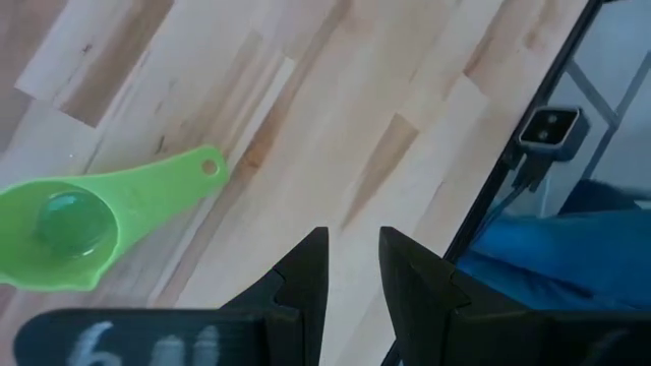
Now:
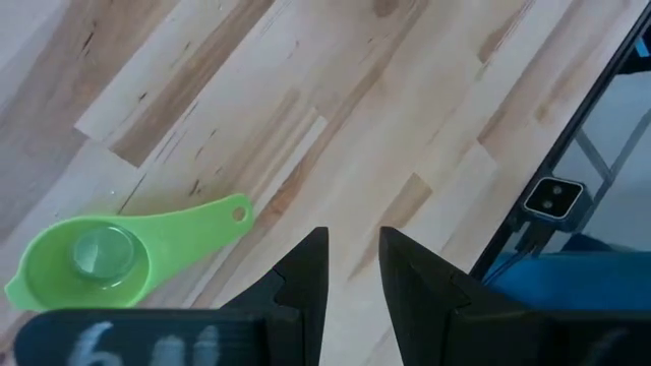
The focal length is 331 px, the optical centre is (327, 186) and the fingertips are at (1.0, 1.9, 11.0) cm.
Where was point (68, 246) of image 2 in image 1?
[28, 212]
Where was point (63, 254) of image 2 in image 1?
[24, 222]
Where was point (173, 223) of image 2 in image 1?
[137, 179]
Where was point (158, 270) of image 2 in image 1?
[127, 235]
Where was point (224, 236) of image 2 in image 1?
[197, 191]
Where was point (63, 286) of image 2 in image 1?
[30, 257]
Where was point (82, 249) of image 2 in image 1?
[45, 216]
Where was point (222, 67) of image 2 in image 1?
[171, 10]
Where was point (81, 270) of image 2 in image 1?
[47, 239]
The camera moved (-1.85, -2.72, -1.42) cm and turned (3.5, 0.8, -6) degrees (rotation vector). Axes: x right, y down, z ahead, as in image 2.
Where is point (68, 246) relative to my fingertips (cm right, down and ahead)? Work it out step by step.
Same point in image 1: (28, 212)
Lens distortion: small
Corrected for the turn = (28, 212) rotated by (-3.5, -0.8, 6) degrees = (16, 201)
Parallax in x = 16 - 68 = -52 px
Pixels from centre = 16 - 327 = -311 px
Depth = (focal length * move right - pixels from centre * move ahead) / parallax = (331 * (-1.85) - (-311) * (-1.42)) / (-52) = (-612.35 - 441.62) / (-52) = -1053.97 / (-52) = 20.3 cm
Right of the camera: about -16.2 cm
Down from the camera: about 3.7 cm
Offset = (right, down, depth) - fingertips = (-16.2, 3.7, 20.3) - (1.0, 1.9, 11.0) = (-17.2, 1.8, 9.3) cm
Between the fingers? no
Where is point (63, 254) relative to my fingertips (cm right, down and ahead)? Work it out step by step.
Same point in image 1: (24, 222)
Lens distortion: small
Corrected for the turn = (24, 222) rotated by (-3.5, -0.8, 6) degrees = (10, 210)
Parallax in x = 10 - 63 = -53 px
Pixels from centre = 10 - 327 = -317 px
Depth = (focal length * move right - pixels from centre * move ahead) / parallax = (331 * (-1.85) - (-317) * (-1.42)) / (-53) = (-612.35 - 450.14) / (-53) = -1062.49 / (-53) = 20.0 cm
Right of the camera: about -16.2 cm
Down from the camera: about 4.2 cm
Offset = (right, down, depth) - fingertips = (-16.2, 4.2, 20.0) - (1.0, 1.9, 11.0) = (-17.2, 2.3, 9.0) cm
Between the fingers? no
